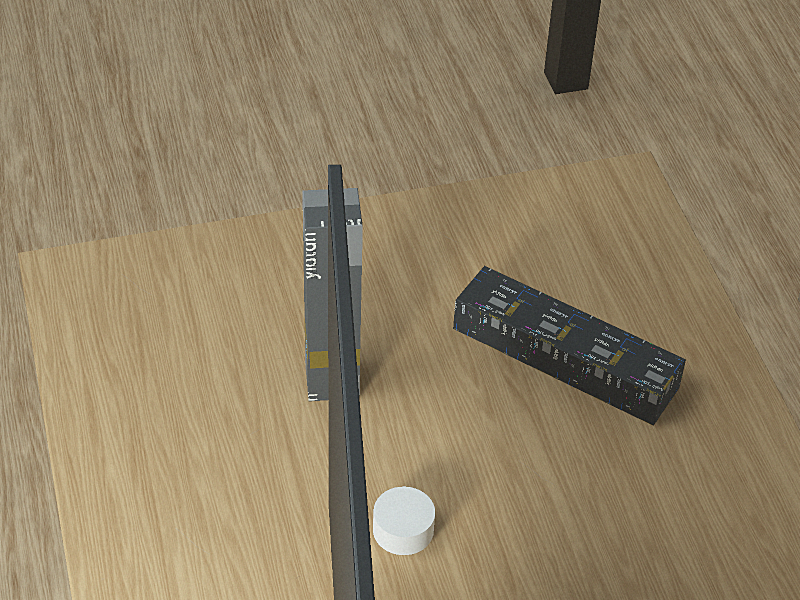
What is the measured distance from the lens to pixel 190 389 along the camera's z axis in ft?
4.735

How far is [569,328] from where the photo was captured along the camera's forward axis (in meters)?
1.451

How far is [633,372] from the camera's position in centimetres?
141.9

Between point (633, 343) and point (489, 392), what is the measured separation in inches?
5.08

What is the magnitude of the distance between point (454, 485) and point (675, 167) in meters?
1.620

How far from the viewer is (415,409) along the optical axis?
1.436m

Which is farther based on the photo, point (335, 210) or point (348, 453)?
point (335, 210)

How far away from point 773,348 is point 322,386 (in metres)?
1.361

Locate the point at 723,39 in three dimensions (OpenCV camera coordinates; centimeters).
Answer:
(59.9, -48.2, 314.3)

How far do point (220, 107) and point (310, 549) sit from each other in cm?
173.6

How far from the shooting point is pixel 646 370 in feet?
4.663

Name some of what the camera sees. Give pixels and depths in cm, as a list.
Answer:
- cap [403, 520]: 132.7 cm

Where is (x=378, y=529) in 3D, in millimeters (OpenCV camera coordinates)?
(-17, 179, 1328)

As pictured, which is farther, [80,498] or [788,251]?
[788,251]

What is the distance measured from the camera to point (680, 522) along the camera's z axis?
1365 mm

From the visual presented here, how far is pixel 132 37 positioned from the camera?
3.094m

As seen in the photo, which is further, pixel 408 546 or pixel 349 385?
pixel 408 546

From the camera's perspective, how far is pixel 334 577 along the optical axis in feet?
3.807
